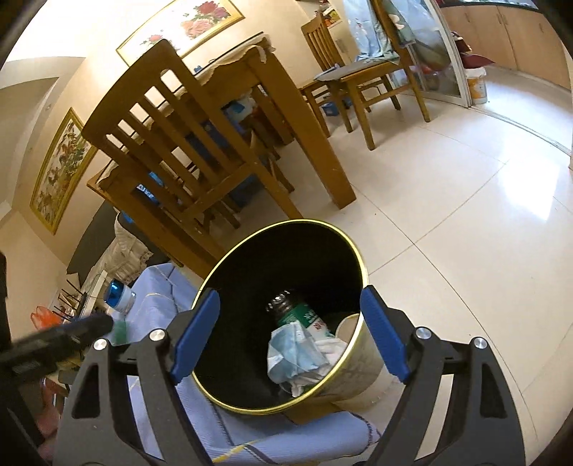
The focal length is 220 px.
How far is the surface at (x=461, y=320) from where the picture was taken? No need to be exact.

Approx. 0.41m.

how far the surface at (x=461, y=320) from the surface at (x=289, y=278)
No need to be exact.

Approx. 0.48m.

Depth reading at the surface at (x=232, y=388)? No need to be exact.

Approx. 0.22m.

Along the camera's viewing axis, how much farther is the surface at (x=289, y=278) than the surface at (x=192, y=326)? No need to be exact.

Approx. 0.27m.

